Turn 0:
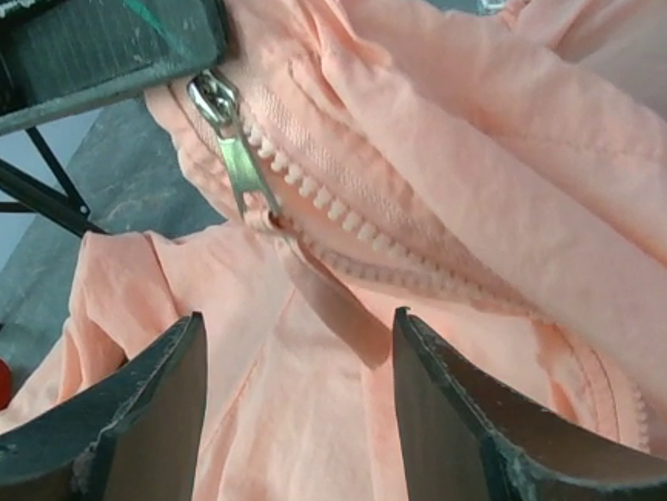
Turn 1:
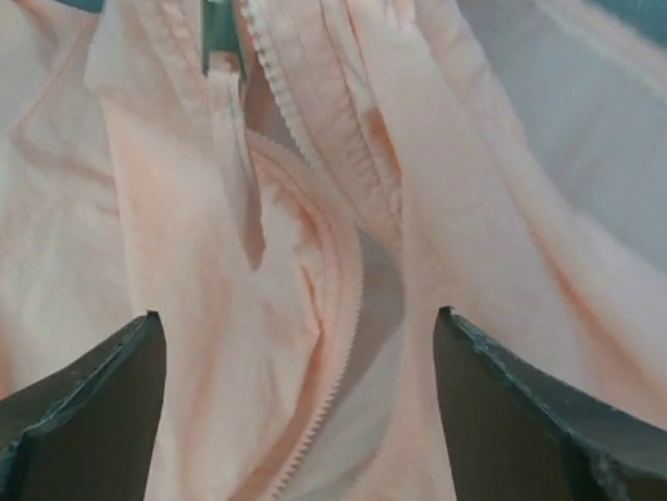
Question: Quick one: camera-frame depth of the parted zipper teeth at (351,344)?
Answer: 29.4 centimeters

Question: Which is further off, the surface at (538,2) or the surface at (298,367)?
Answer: the surface at (538,2)

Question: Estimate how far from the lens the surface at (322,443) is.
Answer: 28.3 centimeters

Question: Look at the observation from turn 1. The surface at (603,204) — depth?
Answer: 33.4 centimeters

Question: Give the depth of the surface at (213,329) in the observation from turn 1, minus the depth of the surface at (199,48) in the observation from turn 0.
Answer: 16.8 centimeters

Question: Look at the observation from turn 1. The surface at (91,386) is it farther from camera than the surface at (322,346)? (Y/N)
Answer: N

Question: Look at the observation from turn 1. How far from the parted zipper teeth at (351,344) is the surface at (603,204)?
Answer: 14.6 centimeters

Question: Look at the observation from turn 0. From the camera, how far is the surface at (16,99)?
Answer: 16.1 centimeters

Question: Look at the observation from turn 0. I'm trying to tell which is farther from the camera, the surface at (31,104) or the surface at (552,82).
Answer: the surface at (31,104)

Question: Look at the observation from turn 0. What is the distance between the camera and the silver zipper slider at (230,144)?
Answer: 13.2 centimeters

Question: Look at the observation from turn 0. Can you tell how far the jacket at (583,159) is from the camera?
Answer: 11.8 centimeters

